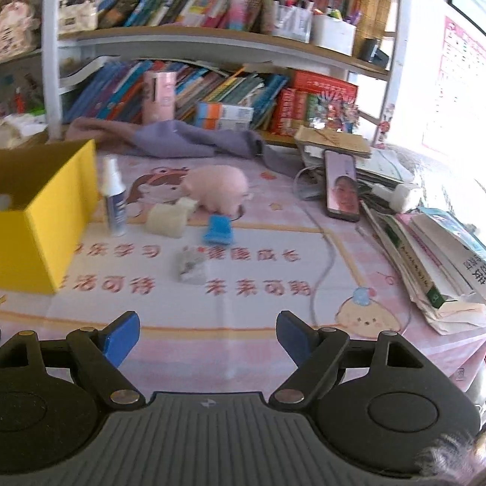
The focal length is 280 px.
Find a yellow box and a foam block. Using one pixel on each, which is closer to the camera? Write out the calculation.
Yellow box: pixel (9, 232), depth ≈ 23.0 cm
Foam block: pixel (167, 219), depth ≈ 38.9 cm
Compare the depths: 23.0 < 38.9
Answer: yellow box
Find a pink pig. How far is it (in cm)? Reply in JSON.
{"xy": [216, 185], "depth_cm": 42.1}
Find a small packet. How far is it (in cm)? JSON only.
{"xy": [191, 266], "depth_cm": 33.8}
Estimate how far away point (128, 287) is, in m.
0.318
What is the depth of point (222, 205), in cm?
43.2
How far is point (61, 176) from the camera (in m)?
0.293
